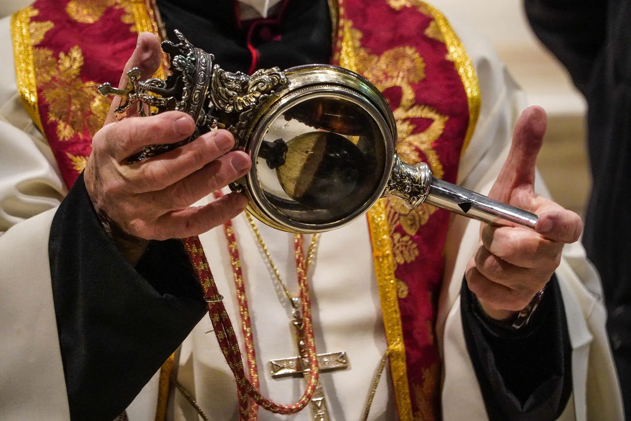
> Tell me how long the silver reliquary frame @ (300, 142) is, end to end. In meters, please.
That's around 0.364 m.
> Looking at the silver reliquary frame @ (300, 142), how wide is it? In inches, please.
About 5.4 in.
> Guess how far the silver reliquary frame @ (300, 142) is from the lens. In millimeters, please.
Approximately 769 mm.
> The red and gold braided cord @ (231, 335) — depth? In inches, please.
Its depth is about 34.0 in.
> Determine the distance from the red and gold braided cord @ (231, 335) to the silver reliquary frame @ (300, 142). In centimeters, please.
Close to 20.5 cm.
